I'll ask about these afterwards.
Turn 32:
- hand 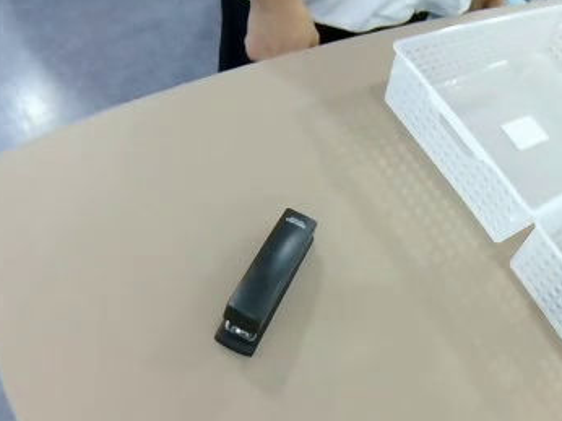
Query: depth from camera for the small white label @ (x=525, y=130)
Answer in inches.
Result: 24.3 inches.
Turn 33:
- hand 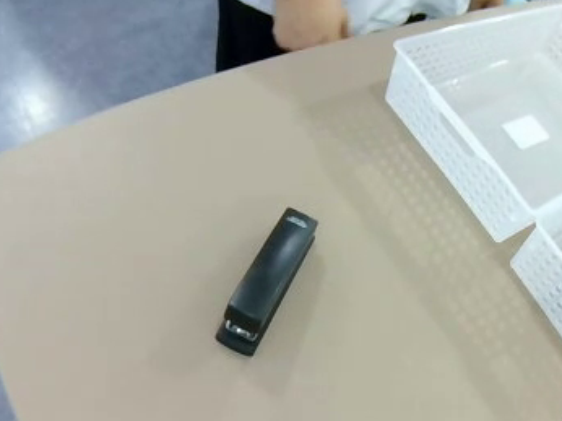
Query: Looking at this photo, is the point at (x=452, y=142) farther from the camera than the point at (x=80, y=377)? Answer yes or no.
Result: Yes.
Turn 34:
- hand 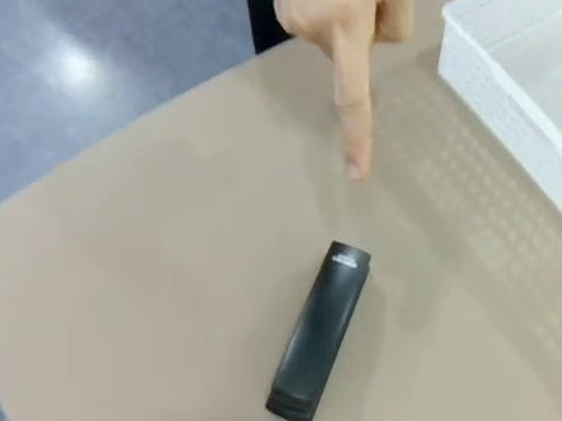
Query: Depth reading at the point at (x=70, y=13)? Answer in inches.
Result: 68.2 inches.
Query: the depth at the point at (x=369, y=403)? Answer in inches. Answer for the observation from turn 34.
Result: 14.8 inches.
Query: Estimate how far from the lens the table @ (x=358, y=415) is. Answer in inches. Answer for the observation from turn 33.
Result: 16.8 inches.
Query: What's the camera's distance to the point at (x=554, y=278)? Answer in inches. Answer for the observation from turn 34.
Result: 16.1 inches.
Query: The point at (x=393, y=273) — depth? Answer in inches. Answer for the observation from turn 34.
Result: 16.3 inches.
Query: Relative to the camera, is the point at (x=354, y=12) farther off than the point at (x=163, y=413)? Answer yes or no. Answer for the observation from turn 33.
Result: Yes.
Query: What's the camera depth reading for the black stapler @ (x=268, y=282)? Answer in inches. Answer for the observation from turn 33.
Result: 16.5 inches.
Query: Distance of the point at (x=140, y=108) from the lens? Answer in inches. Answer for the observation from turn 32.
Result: 21.7 inches.
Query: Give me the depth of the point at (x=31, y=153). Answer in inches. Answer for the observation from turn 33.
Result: 20.0 inches.
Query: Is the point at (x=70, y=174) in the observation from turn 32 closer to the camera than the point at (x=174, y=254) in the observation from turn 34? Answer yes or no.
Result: No.
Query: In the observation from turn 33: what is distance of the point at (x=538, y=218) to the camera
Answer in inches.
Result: 18.2 inches.
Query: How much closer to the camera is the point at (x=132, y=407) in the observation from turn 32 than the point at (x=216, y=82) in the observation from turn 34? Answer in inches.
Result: 2.9 inches.
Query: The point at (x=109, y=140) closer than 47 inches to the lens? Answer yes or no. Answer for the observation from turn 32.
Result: Yes.
